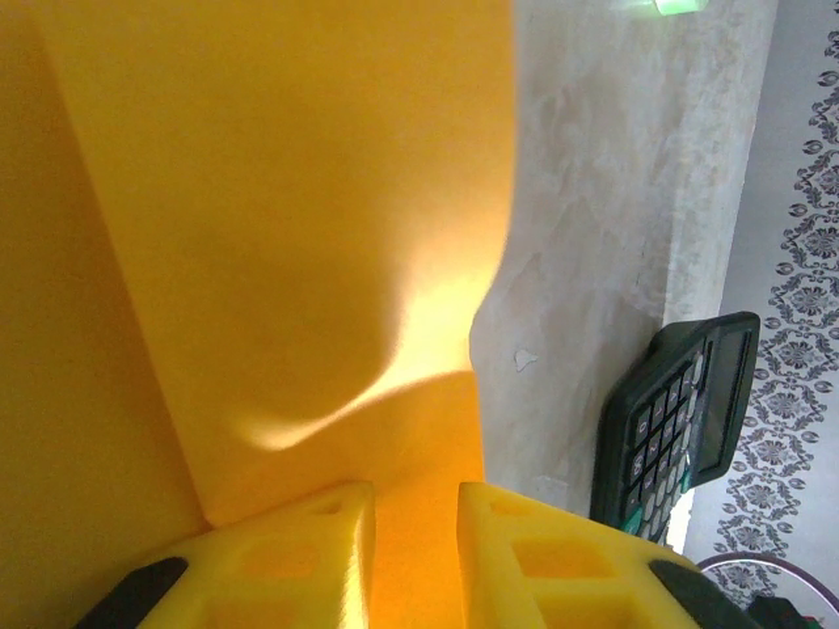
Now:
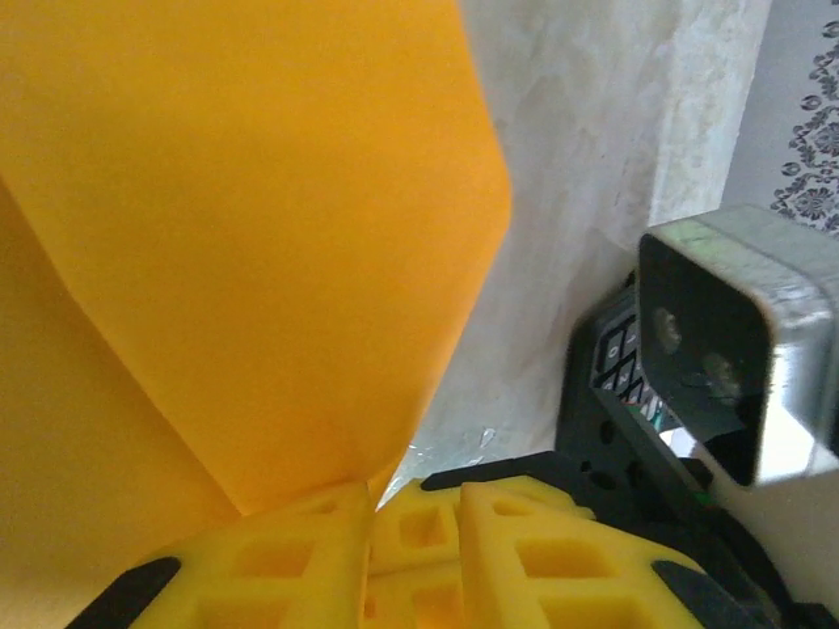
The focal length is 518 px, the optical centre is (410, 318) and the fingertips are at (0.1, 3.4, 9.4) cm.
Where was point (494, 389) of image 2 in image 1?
[535, 483]
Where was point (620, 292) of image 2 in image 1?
[645, 365]
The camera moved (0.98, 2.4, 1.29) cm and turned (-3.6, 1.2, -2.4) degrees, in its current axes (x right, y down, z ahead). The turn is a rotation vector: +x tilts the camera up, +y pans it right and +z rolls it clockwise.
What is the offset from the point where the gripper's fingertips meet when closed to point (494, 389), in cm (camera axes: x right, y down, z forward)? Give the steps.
In image 1: (535, 483)
Lens distortion: small
With the camera's turn undone = (535, 483) rotated by (3.6, -1.2, 2.4) degrees = (515, 452)
Disparity in y = 452 − 389 = 63 px
Pixels from centre = 452 − 318 = 134 px
Depth = (focal length × move down − pixels from centre × move ahead) ÷ disparity = (518 × 2.4 − 134 × 1.29) ÷ 63 = (1243.2 − 172.86) ÷ 63 = 1070.34 ÷ 63 = 17.0 cm
Right of the camera = (x − centre x) × depth ÷ focal length = (494 − 410) × 17.0 ÷ 518 = 2.8 cm
Down from the camera = (y − centre y) × depth ÷ focal length = (389 − 318) × 17.0 ÷ 518 = 2.3 cm
Offset = (right, down, depth) − fingertips = (2.8, 2.3, 17.0) − (0.1, 3.4, 9.4) = (2.7, -1.1, 7.6) cm
Between the fingers? no
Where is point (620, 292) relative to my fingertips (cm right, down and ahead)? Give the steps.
In image 1: (645, 365)
Lens distortion: small
With the camera's turn undone = (645, 365) rotated by (3.6, -1.2, 2.4) degrees = (630, 341)
Disparity in y = 341 − 292 = 49 px
Pixels from centre = 341 − 318 = 23 px
Depth = (focal length × move down − pixels from centre × move ahead) ÷ disparity = (518 × 2.4 − 23 × 1.29) ÷ 49 = (1243.2 − 29.67) ÷ 49 = 1213.53 ÷ 49 = 24.8 cm
Right of the camera = (x − centre x) × depth ÷ focal length = (620 − 410) × 24.8 ÷ 518 = 10.1 cm
Down from the camera = (y − centre y) × depth ÷ focal length = (292 − 318) × 24.8 ÷ 518 = -1.2 cm
Offset = (right, down, depth) − fingertips = (10.1, -1.2, 24.8) − (0.1, 3.4, 9.4) = (10.0, -4.6, 15.4) cm
Between the fingers? no
